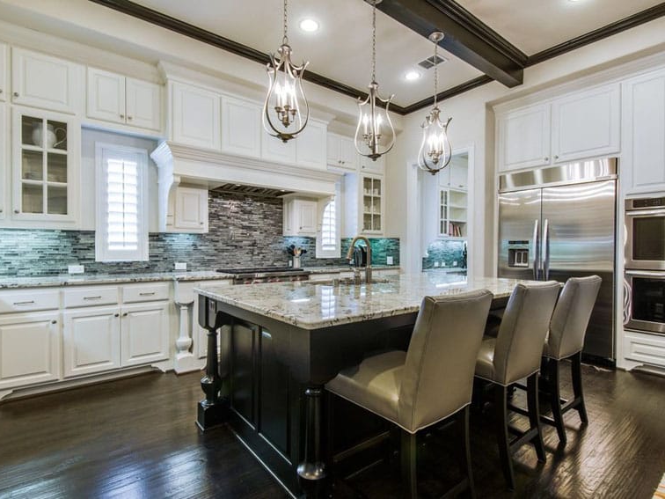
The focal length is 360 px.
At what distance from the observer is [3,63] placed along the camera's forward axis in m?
3.01

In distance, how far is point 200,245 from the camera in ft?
13.9

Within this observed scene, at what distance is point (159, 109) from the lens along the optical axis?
12.1 ft

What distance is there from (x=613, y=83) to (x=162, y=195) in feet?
15.5

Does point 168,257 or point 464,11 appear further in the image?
point 168,257

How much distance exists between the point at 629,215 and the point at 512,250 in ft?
3.86

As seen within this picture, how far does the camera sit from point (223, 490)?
1818 mm

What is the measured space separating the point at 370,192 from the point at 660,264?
3519mm

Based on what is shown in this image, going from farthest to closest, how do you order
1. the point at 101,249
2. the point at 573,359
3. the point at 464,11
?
the point at 101,249
the point at 464,11
the point at 573,359

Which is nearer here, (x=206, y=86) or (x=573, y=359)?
(x=573, y=359)

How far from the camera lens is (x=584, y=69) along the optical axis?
352cm

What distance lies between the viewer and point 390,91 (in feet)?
15.4

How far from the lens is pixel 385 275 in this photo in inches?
136

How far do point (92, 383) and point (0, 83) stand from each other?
2550 mm

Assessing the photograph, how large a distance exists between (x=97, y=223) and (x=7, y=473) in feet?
7.34

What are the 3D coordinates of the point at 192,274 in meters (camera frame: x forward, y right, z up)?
(3.72, -1.40, -0.25)

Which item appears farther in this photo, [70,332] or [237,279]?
[237,279]

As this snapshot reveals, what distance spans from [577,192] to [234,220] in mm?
3857

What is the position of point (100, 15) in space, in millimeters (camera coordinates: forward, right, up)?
(3102, -1915, 1940)

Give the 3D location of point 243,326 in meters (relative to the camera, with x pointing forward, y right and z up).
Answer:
(2.24, -0.54, -0.47)

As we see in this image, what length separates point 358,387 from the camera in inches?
60.6

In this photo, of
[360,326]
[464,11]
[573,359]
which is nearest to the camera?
[360,326]

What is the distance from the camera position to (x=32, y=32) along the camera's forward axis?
10.1 feet
